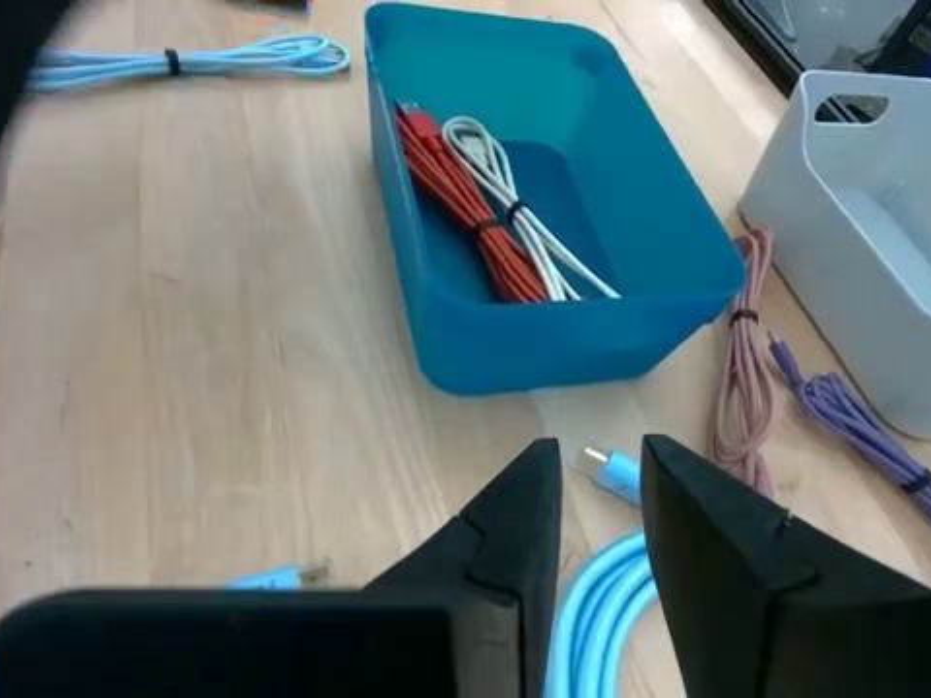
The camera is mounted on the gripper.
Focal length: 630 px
For a straight-on approach to the rounded blue bin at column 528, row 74, shift the end effector 1.7 cm to the left and 7.7 cm up.
To be level with the rounded blue bin, the gripper must still advance 27.0 cm.
